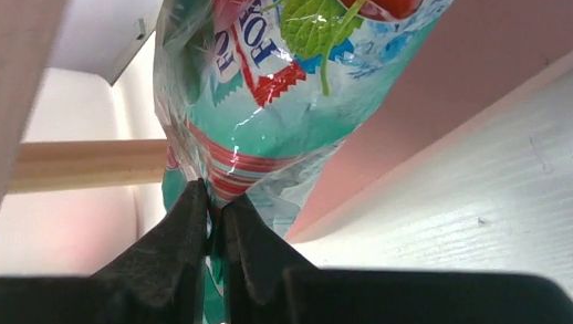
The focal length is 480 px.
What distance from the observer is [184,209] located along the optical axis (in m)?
0.116

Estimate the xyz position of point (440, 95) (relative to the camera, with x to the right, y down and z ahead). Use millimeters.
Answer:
(59, -26, 194)

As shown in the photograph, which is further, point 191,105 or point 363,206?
point 363,206

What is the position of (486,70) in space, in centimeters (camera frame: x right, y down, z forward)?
(7.1, -3.3, 18.1)

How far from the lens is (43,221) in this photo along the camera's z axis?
15.45 inches

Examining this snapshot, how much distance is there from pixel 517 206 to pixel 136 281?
0.551ft

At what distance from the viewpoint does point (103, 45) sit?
1.631ft

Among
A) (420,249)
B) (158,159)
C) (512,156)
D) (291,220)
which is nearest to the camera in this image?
(291,220)

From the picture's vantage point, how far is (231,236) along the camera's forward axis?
0.100 meters

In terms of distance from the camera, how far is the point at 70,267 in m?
0.412

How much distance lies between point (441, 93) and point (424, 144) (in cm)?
2.2

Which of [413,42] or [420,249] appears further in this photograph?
[420,249]

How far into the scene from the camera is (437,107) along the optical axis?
196mm

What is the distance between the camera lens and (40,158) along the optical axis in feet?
0.844

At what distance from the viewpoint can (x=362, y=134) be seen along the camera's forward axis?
22.4 cm

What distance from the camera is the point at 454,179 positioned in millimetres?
218

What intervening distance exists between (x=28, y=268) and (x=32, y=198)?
0.058 meters

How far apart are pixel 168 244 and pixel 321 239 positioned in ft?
0.640

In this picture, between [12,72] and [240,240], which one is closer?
[12,72]

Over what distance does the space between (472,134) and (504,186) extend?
24mm

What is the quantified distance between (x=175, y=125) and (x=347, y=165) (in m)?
0.110

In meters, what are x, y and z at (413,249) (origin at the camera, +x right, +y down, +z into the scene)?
(0.058, 0.040, 0.235)

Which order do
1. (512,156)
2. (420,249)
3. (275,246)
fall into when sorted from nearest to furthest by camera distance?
(275,246), (512,156), (420,249)
